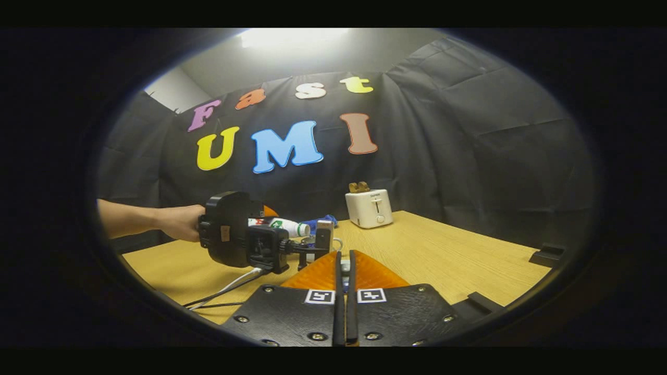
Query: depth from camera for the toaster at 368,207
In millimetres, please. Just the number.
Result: 562
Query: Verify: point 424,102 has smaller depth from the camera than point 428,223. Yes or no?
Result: No.
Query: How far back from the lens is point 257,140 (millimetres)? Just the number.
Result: 787
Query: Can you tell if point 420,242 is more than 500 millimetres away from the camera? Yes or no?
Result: No.
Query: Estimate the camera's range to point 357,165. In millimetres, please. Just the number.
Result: 794
